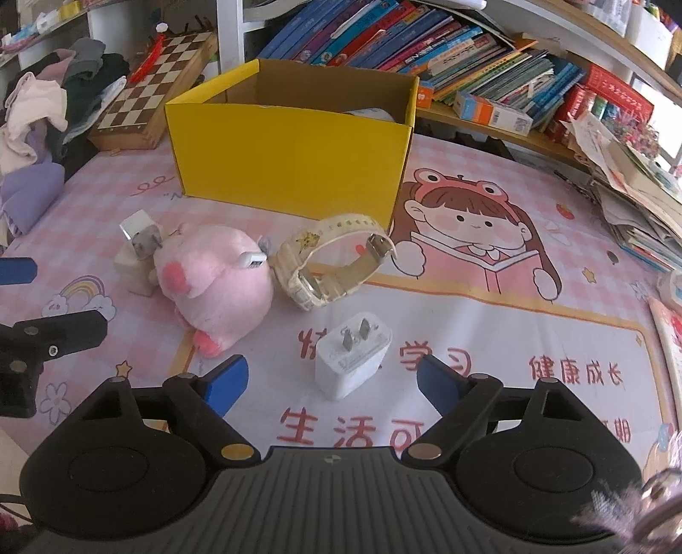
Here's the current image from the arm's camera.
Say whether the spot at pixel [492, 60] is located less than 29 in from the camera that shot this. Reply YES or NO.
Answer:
YES
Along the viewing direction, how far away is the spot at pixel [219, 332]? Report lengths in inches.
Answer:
approximately 8.0 in
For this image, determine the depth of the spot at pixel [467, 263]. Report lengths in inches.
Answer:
approximately 11.6 in
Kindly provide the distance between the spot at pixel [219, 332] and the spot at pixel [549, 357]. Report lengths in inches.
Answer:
approximately 10.8 in
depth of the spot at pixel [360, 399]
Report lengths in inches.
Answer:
approximately 8.2 in
